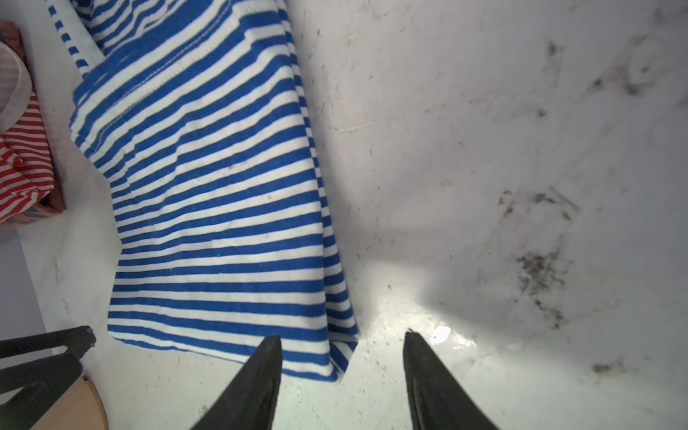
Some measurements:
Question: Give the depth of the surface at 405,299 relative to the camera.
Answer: 4.5 in

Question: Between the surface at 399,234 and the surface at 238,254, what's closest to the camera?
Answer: The surface at 399,234

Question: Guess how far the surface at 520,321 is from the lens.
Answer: 3.7 in

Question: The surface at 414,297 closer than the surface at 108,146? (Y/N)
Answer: Y

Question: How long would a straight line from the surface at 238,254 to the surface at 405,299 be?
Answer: 3.6 in

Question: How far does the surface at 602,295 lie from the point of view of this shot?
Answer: 3.2 in

